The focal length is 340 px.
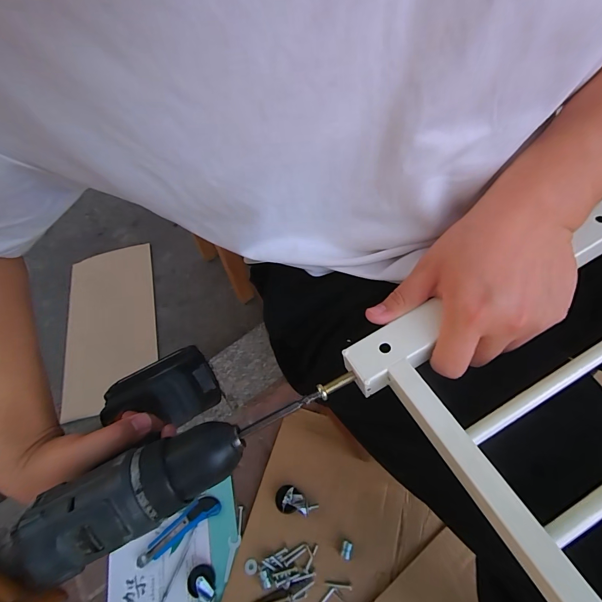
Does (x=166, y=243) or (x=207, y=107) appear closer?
(x=207, y=107)

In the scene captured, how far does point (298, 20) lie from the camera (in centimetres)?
16.1

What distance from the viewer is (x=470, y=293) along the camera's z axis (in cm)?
21.4

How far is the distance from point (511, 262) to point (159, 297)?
92.8cm

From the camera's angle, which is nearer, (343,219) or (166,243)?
(343,219)

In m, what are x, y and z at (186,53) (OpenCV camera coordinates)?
(-0.056, -0.121, 0.169)

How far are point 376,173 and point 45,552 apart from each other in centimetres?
31.3

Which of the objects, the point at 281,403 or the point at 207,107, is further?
the point at 281,403

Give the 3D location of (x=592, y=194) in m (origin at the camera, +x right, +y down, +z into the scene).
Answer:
(0.188, -0.069, 0.219)

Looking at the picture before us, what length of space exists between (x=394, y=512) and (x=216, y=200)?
0.645 metres

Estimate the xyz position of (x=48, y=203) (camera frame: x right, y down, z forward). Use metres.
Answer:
(-0.210, -0.081, 0.288)

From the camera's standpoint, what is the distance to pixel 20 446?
27.6 centimetres

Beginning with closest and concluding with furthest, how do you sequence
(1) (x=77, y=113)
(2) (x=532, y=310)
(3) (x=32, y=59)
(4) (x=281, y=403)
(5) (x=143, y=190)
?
(3) (x=32, y=59) < (1) (x=77, y=113) < (2) (x=532, y=310) < (5) (x=143, y=190) < (4) (x=281, y=403)

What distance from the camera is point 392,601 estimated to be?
1.831 ft

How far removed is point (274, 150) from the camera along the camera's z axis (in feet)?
0.711

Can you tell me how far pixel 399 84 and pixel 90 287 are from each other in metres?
1.101

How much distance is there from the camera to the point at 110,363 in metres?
0.959

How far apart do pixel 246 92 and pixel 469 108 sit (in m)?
0.131

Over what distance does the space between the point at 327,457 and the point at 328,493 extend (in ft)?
0.206

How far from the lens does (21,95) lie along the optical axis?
0.581 ft

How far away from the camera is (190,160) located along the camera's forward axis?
217 mm

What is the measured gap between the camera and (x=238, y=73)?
0.179 m

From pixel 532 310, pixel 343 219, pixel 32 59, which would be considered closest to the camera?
pixel 32 59
